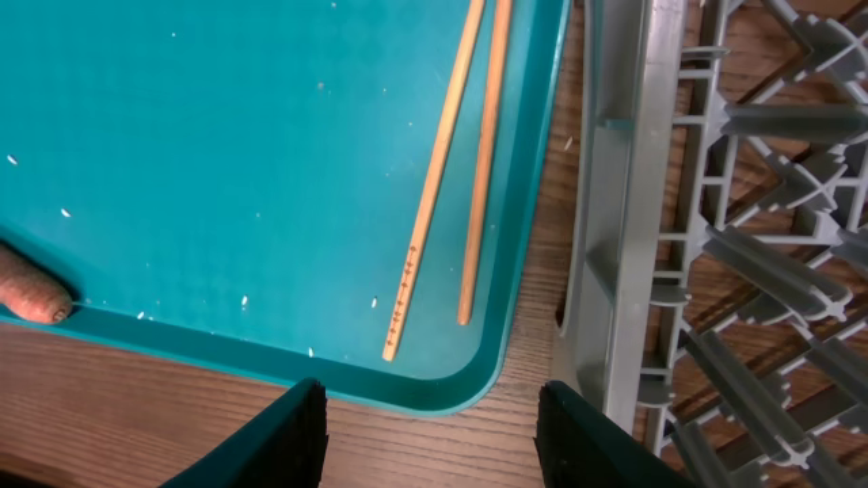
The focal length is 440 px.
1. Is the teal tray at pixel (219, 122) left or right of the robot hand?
left
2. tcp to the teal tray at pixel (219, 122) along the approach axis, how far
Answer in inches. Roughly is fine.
7 inches
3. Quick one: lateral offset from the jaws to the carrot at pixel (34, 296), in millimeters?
251 millimeters to the left
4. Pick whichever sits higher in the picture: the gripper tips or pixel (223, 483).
the gripper tips
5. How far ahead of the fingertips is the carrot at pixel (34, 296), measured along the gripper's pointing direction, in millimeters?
163 millimeters
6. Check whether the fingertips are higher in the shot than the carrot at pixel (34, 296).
no
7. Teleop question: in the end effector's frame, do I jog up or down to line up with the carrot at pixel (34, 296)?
down
